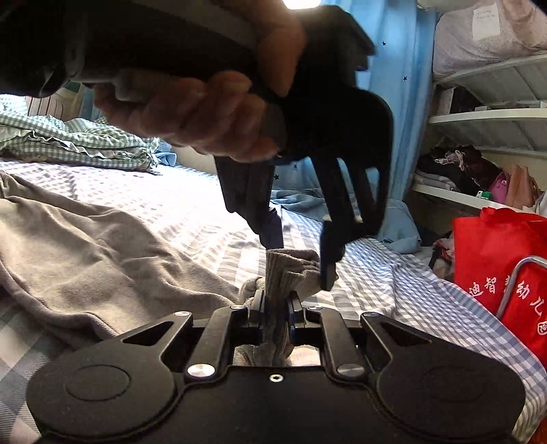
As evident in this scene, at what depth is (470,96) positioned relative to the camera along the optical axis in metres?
1.108

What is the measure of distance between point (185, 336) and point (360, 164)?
0.116 m

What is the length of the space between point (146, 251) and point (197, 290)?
7.4 centimetres

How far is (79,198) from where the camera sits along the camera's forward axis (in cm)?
39.1

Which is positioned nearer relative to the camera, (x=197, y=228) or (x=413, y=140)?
(x=197, y=228)

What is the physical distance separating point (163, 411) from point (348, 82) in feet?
0.467

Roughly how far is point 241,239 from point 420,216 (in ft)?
4.295

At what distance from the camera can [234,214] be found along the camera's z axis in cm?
69.2

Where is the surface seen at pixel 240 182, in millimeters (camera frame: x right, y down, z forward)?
(-25, -38, 176)

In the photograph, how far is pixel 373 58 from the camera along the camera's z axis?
1.274 metres

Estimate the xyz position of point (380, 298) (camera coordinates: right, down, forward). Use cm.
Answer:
(19.7, 11.9, 45.1)

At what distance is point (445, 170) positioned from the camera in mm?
1149

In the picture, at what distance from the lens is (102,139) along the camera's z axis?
69.4cm

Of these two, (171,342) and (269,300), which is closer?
(171,342)

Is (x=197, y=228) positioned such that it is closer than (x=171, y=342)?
No

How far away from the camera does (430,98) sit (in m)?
1.280

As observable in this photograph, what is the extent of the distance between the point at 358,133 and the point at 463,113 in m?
1.498

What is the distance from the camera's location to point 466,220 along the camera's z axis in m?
0.642

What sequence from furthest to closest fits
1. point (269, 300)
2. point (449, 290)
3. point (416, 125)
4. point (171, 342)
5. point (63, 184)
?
point (416, 125) > point (449, 290) > point (63, 184) > point (269, 300) > point (171, 342)

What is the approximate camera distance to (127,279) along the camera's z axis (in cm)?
22.5

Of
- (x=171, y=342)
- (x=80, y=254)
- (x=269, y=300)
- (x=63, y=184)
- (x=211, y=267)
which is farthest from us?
(x=63, y=184)

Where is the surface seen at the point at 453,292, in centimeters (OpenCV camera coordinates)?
(53.5, 17.0, 62.8)

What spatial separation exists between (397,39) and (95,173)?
190.5 cm
